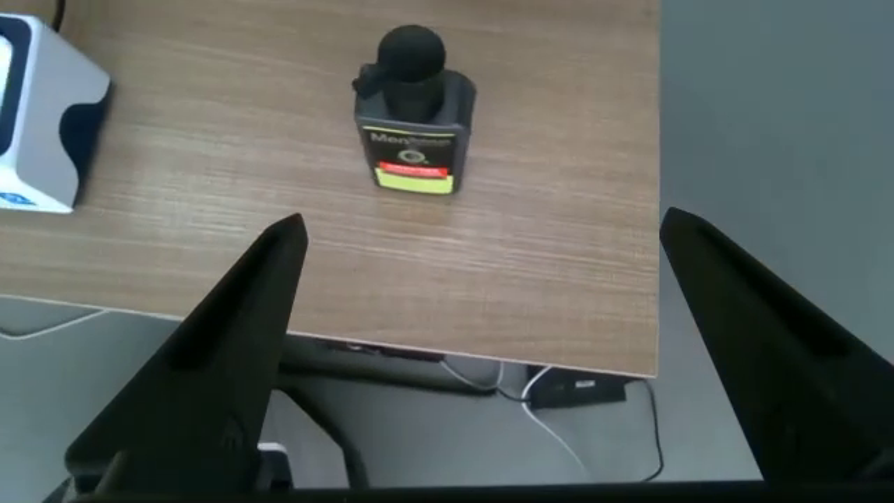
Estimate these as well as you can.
**If paper is unrolled rightward across the image from beyond both, which of the white barcode scanner or the bottle at (x=414, y=105) vanishes under it first? Return JSON.**
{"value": "the white barcode scanner"}

**When the wrist drifts left in the image from above the white barcode scanner, is it going away from or toward the bottle at (x=414, y=105)? Return JSON.**
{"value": "away from"}

